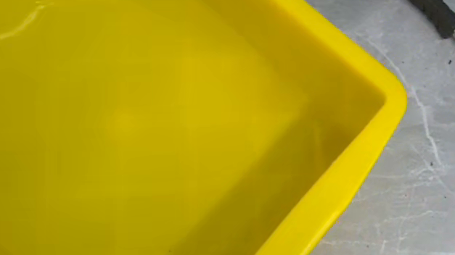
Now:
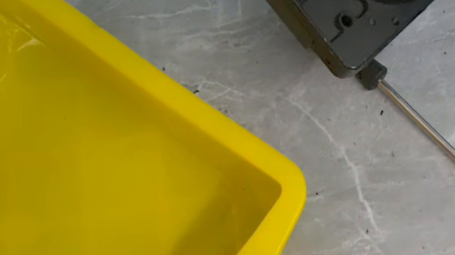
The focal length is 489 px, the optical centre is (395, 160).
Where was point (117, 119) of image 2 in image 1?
[218, 37]
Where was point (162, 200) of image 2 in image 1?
[255, 113]
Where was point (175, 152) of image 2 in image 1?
[268, 72]
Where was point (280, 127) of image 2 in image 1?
hidden
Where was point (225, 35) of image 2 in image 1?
out of view
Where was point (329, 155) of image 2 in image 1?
hidden
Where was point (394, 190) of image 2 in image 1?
out of view
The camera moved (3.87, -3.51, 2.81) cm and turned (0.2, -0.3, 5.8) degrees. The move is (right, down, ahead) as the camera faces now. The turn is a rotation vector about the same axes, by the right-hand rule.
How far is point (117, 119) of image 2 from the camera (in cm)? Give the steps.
Same point in image 1: (218, 37)
Lens distortion: small, but non-square pixels can throw off triangulation
Depth ≈ 25.7 cm
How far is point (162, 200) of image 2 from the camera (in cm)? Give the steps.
Same point in image 1: (255, 113)
Lens distortion: small
Corrected for the turn = (255, 113) rotated by (-0.2, 0.3, -5.8) degrees = (254, 129)
Disparity in x = 254 - 162 = 92 px
Pixels from centre = 254 - 395 = -141 px
Depth = (focal length * move right - pixels from centre * move ahead) / disparity = (489 * 3.87 - (-141) * 2.81) / 92 = (1892.43 - (-396.21)) / 92 = 2288.64 / 92 = 24.9 cm
